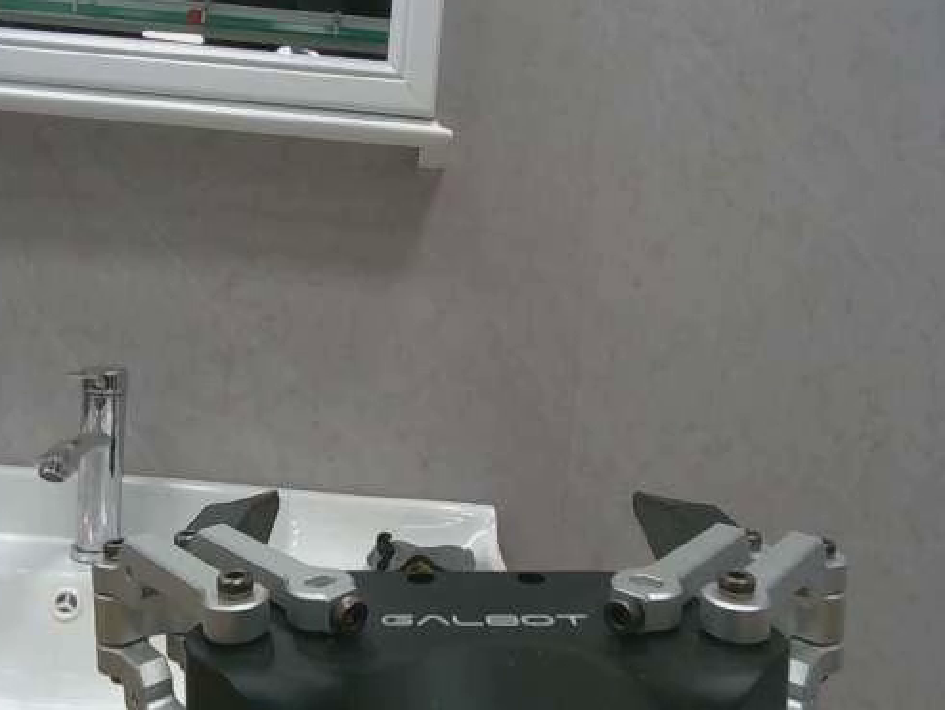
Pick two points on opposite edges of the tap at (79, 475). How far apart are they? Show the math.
True span ~ 18.7 cm
Opposite edges: (76, 559), (84, 370)
Span in pixels = sqrt((84 - 76)**2 + (559 - 370)**2) = 189 px
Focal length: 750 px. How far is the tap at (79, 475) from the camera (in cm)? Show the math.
Depth = focal length * true span / span in pixels = 750 * 18.7 / 189 = 74.2 cm
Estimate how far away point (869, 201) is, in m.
0.81
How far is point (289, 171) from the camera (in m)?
0.80
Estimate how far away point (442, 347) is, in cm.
80.3
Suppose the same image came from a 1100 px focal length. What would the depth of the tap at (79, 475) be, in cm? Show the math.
Depth = focal length * true span / span in pixels = 1100 * 18.7 / 189 = 108.8 cm
